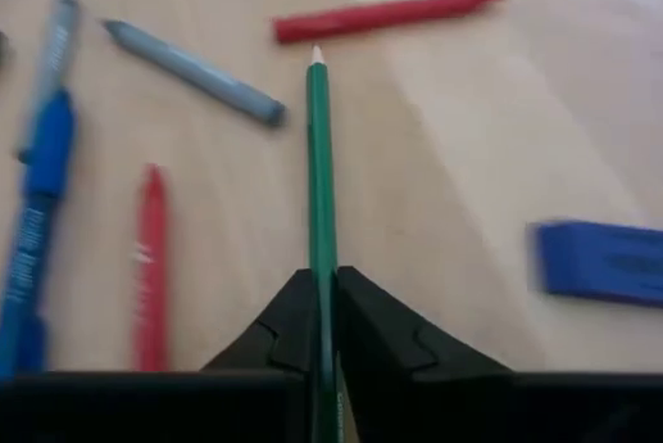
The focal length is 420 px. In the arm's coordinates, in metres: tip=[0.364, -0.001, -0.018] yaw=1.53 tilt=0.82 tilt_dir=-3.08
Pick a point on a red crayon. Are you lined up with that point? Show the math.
Red crayon: at (149, 263)
Going straight down, the gripper lands at: (323, 284)
Gap right in the image ≈ -0.042 m
Gap up in the image ≈ 0.002 m
Image right, in the arm's axes = (cos(yaw), sin(yaw)) = (cos(1.53), sin(1.53)) = (0.041, 0.999)
Image up, in the arm's axes = (-sin(yaw), cos(yaw)) = (-0.999, 0.041)
Move = gap right * image right + gap up * image up = -0.042 * (0.041, 0.999) + 0.002 * (-0.999, 0.041) = (-0.004, -0.042) m
New position = tip + move = (0.364, -0.001) + (-0.004, -0.042) = (0.360, -0.043) m
Distance to move = sqrt((-0.004)^2 + (-0.042)^2) = 0.042 m
Lined up (within 0.02 m)? 0.042 >= 0.02, so no
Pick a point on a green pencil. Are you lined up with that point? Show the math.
Green pencil: at (318, 173)
Going straight down, the gripper lands at: (323, 284)
Gap right in the image ≈ 0.000 m
Gap up in the image ≈ 0.027 m
Image right, in the arm's axes = (cos(yaw), sin(yaw)) = (cos(1.53), sin(1.53)) = (0.041, 0.999)
Image up, in the arm's axes = (-sin(yaw), cos(yaw)) = (-0.999, 0.041)
Move = gap right * image right + gap up * image up = 0.000 * (0.041, 0.999) + 0.027 * (-0.999, 0.041) = (-0.027, 0.001) m
New position = tip + move = (0.364, -0.001) + (-0.027, 0.001) = (0.337, 0.000) m
Distance to move = sqrt((-0.027)^2 + 0.001^2) = 0.027 m
Lined up (within 0.02 m)? 0.027 >= 0.02, so no
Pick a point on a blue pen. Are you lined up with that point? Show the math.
Blue pen: at (39, 225)
Going straight down, the gripper lands at: (323, 284)
Gap right in the image ≈ -0.074 m
Gap up in the image ≈ 0.013 m
Image right, in the arm's axes = (cos(yaw), sin(yaw)) = (cos(1.53), sin(1.53)) = (0.041, 0.999)
Image up, in the arm's axes = (-sin(yaw), cos(yaw)) = (-0.999, 0.041)
Move = gap right * image right + gap up * image up = -0.074 * (0.041, 0.999) + 0.013 * (-0.999, 0.041) = (-0.016, -0.073) m
New position = tip + move = (0.364, -0.001) + (-0.016, -0.073) = (0.348, -0.074) m
Distance to move = sqrt((-0.016)^2 + (-0.073)^2) = 0.075 m
Lined up (within 0.02 m)? 0.075 >= 0.02, so no
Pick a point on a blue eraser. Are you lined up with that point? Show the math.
Blue eraser: at (613, 263)
Going straight down, the gripper lands at: (323, 284)
Gap right in the image ≈ 0.069 m
Gap up in the image ≈ 0.001 m
Image right, in the arm's axes = (cos(yaw), sin(yaw)) = (cos(1.53), sin(1.53)) = (0.041, 0.999)
Image up, in the arm's axes = (-sin(yaw), cos(yaw)) = (-0.999, 0.041)
Move = gap right * image right + gap up * image up = 0.069 * (0.041, 0.999) + 0.001 * (-0.999, 0.041) = (0.002, 0.069) m
New position = tip + move = (0.364, -0.001) + (0.002, 0.069) = (0.366, 0.068) m
Distance to move = sqrt(0.002^2 + 0.069^2) = 0.069 m
Lined up (within 0.02 m)? 0.069 >= 0.02, so no
